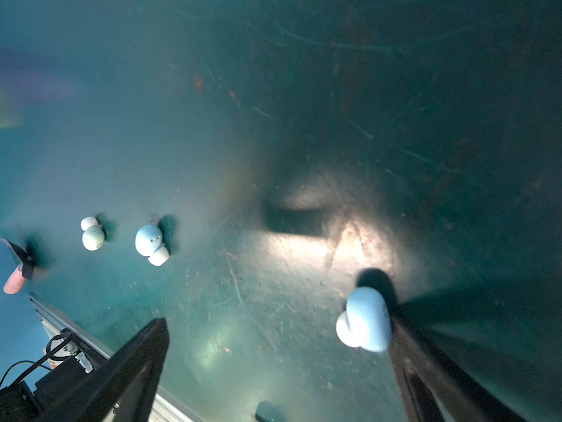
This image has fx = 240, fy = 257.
**Question:** Tell me the distance between the camera and point (x=451, y=97). Use m. Answer in JSON.
**Answer:** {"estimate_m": 0.064}

**Question:** Give the depth of point (x=426, y=19) relative to the camera. Use m. Answer in JSON.
**Answer:** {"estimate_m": 0.061}

**Question:** What's the depth to point (x=106, y=216) in m? Answer in JSON.
**Answer:** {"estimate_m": 0.193}

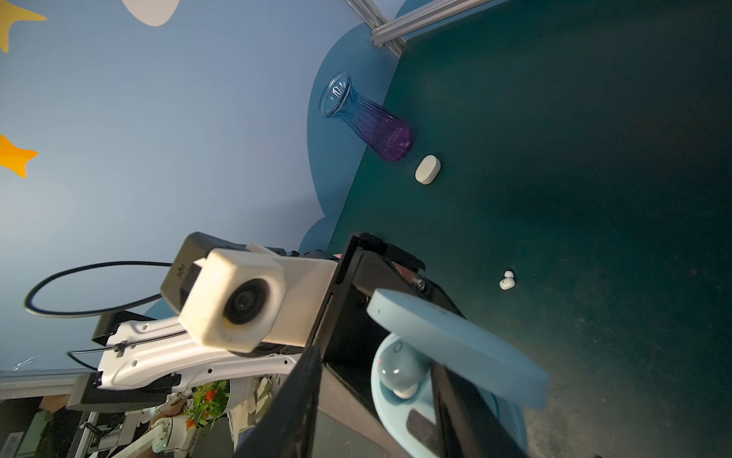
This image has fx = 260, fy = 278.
**Question:** Tell me the distance between the camera and point (x=164, y=96). Use m. Answer in JSON.
**Answer:** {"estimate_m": 0.526}

**Question:** Give the depth of point (x=549, y=353) relative to the camera. Use m. Answer in JSON.
**Answer:** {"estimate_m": 0.335}

**Question:** What's the depth to point (x=401, y=319) in m? Answer in JSON.
**Answer:** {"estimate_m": 0.080}

